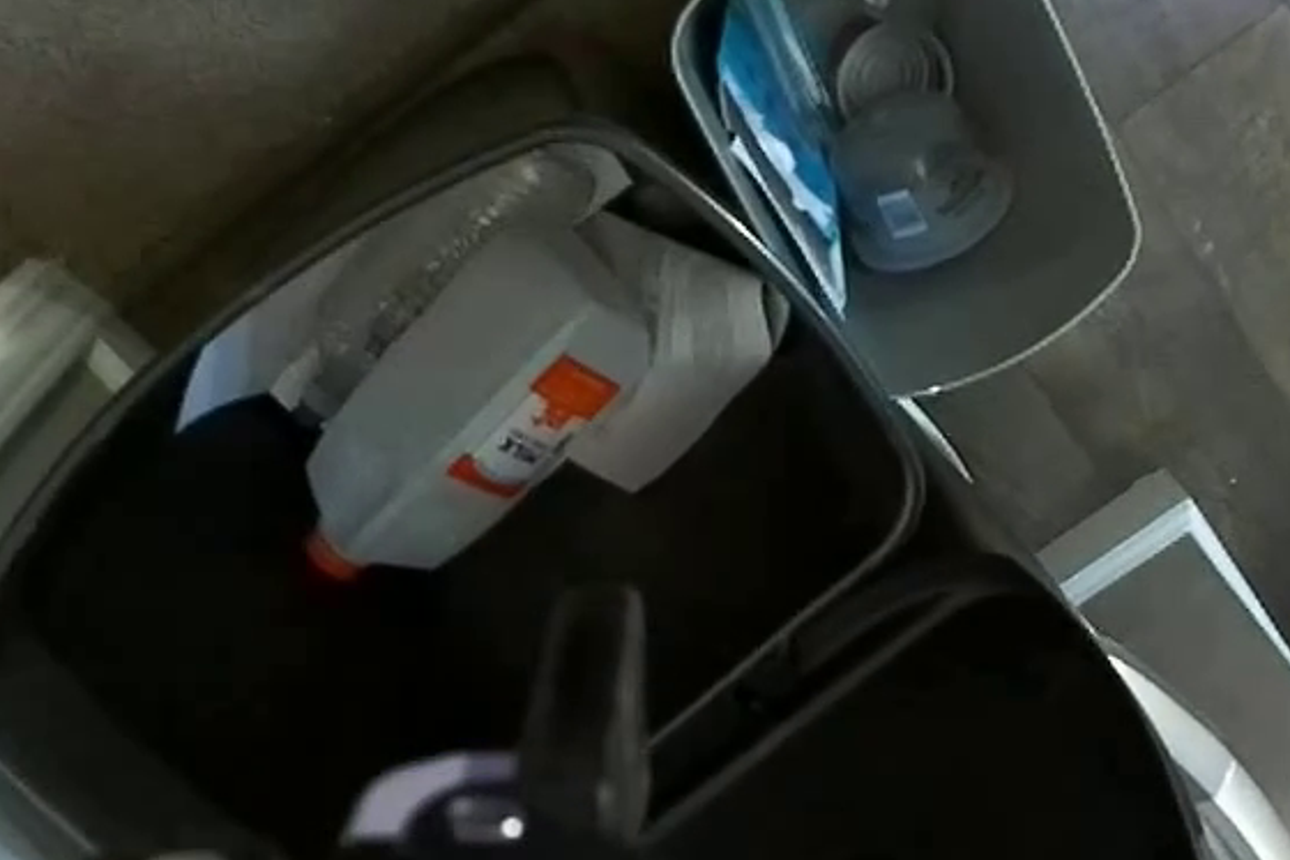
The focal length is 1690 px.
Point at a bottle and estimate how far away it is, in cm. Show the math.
Location: (524, 351)
Edge pixels: (314, 565), (604, 266)
Span in pixels = √((604 − 314)² + (565 − 266)²) = 417 px
True span ≈ 25.9 cm
Depth = focal length × true span ÷ span in pixels = 1690 × 25.9 ÷ 417 = 105.0 cm
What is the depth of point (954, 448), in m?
1.36
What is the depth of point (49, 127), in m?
1.17
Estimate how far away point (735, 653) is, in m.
0.76
